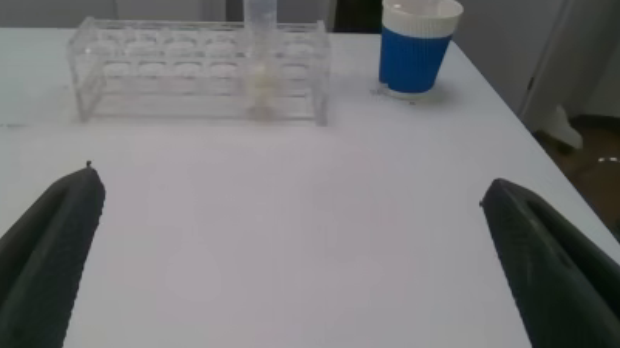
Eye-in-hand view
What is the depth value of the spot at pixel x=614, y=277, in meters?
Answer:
Roughly 0.094 meters.
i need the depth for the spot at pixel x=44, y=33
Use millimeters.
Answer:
Somewhere near 637 millimeters.
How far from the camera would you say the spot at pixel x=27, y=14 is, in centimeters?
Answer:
Roughly 132.9 centimeters.
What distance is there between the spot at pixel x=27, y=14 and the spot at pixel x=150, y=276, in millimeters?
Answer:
Best guess: 1317 millimeters.
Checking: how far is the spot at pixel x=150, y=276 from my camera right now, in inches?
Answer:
Roughly 12.5 inches.
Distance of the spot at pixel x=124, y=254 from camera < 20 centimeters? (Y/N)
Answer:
N
